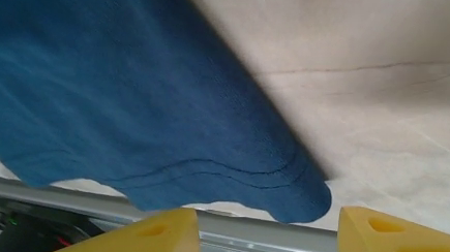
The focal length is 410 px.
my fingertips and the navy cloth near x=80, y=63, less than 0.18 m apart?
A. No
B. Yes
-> B. Yes
